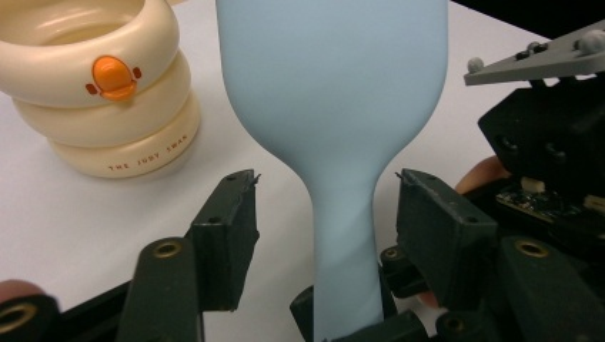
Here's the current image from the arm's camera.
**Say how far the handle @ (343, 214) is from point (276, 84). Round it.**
4 cm

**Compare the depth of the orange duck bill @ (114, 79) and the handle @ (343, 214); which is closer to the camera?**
The handle

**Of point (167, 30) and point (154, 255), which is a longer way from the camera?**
Point (167, 30)

